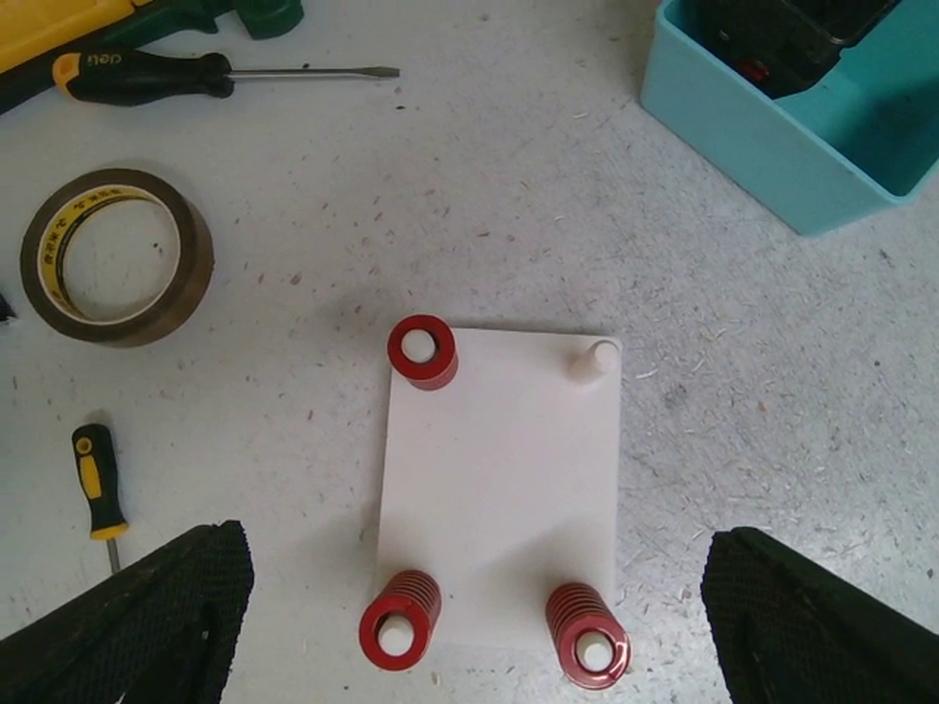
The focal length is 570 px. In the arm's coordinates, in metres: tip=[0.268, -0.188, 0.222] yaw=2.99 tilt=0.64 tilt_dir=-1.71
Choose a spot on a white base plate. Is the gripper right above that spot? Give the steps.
White base plate: pixel (503, 458)
Going straight down, the gripper lands at: (491, 500)
Error right in the picture ≈ 0.007 m
Error up in the picture ≈ 0.021 m
Picture right, in the arm's axes = (cos(yaw), sin(yaw)) = (cos(2.99), sin(2.99)) = (-0.989, 0.151)
Picture up, in the arm's axes = (-sin(yaw), cos(yaw)) = (-0.151, -0.989)
Move = error right × picture right + error up × picture up = 0.007 × (-0.989, 0.151) + 0.021 × (-0.151, -0.989) = (-0.010, -0.020) m
Goal = tip + move = (0.268, -0.188) + (-0.010, -0.020) = (0.258, -0.208) m
Length of the move = √((-0.010)² + (-0.020)²) = 0.022 m
Lined up (within 0.02 m)? 0.022 ≥ 0.02, so no
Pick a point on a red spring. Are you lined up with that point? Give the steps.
Red spring: pixel (581, 624)
Going straight down, the gripper lands at: (491, 500)
Error right in the picture ≈ 0.036 m
Error up in the picture ≈ -0.047 m
Picture right, in the arm's axes = (cos(yaw), sin(yaw)) = (cos(2.99), sin(2.99)) = (-0.989, 0.151)
Picture up, in the arm's axes = (-sin(yaw), cos(yaw)) = (-0.151, -0.989)
Move = error right × picture right + error up × picture up = 0.036 × (-0.989, 0.151) + (-0.047) × (-0.151, -0.989) = (-0.029, 0.052) m
Goal = tip + move = (0.268, -0.188) + (-0.029, 0.052) = (0.239, -0.136) m
Length of the move = √((-0.029)² + 0.052²) = 0.060 m
Lined up (within 0.02 m)? 0.060 ≥ 0.02, so no
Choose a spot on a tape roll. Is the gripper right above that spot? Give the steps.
Tape roll: pixel (93, 191)
Going straight down, the gripper lands at: (491, 500)
Error right in the picture ≈ -0.223 m
Error up in the picture ≈ 0.171 m
Picture right, in the arm's axes = (cos(yaw), sin(yaw)) = (cos(2.99), sin(2.99)) = (-0.989, 0.151)
Picture up, in the arm's axes = (-sin(yaw), cos(yaw)) = (-0.151, -0.989)
Move = error right × picture right + error up × picture up = -0.223 × (-0.989, 0.151) + 0.171 × (-0.151, -0.989) = (0.195, -0.203) m
Goal = tip + move = (0.268, -0.188) + (0.195, -0.203) = (0.463, -0.391) m
Length of the move = √(0.195² + (-0.203)²) = 0.281 m
Lined up (within 0.02 m)? 0.281 ≥ 0.02, so no
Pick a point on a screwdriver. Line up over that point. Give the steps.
Screwdriver: pixel (115, 77)
Going straight down, the gripper lands at: (491, 500)
Error right in the picture ≈ -0.211 m
Error up in the picture ≈ 0.237 m
Picture right, in the arm's axes = (cos(yaw), sin(yaw)) = (cos(2.99), sin(2.99)) = (-0.989, 0.151)
Picture up, in the arm's axes = (-sin(yaw), cos(yaw)) = (-0.151, -0.989)
Move = error right × picture right + error up × picture up = -0.211 × (-0.989, 0.151) + 0.237 × (-0.151, -0.989) = (0.173, -0.266) m
Goal = tip + move = (0.268, -0.188) + (0.173, -0.266) = (0.441, -0.454) m
Length of the move = √(0.173² + (-0.266)²) = 0.317 m
Lined up already (within 0.02 m)? 0.317 ≥ 0.02, so no
